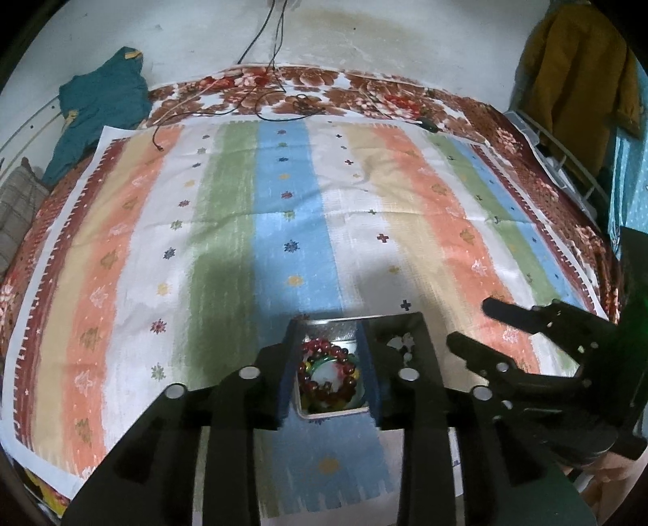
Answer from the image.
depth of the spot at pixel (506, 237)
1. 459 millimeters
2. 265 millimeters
1
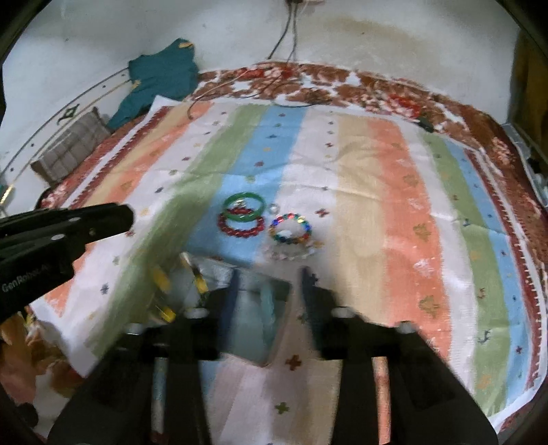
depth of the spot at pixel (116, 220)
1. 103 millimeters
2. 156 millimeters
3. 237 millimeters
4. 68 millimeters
1
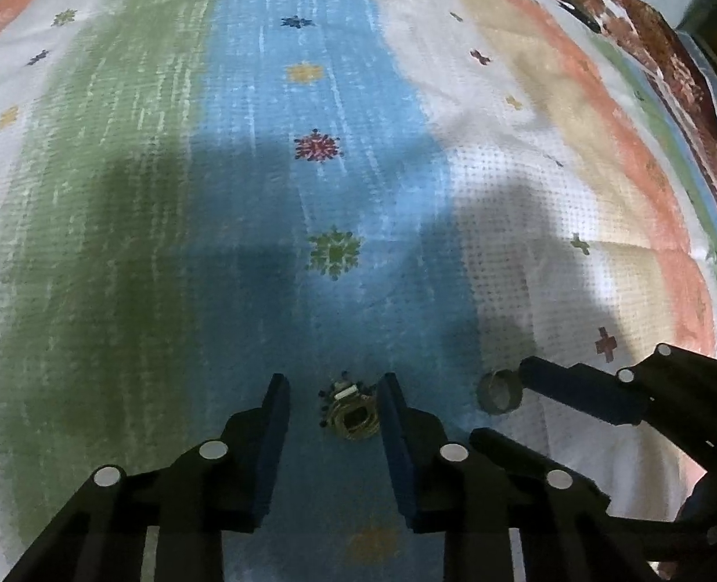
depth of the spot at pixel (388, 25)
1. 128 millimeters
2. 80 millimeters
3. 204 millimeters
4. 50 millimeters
3
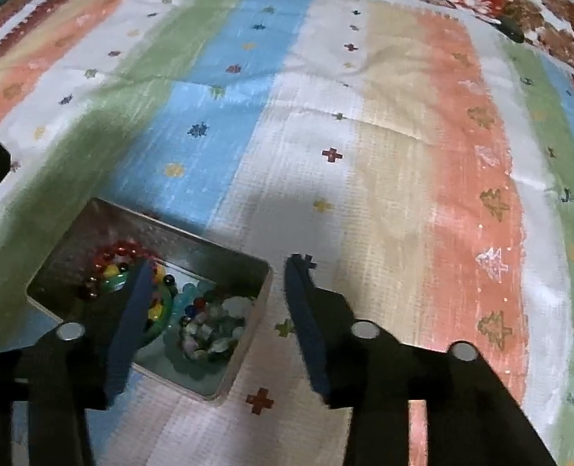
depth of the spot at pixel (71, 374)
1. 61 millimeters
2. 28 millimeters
1
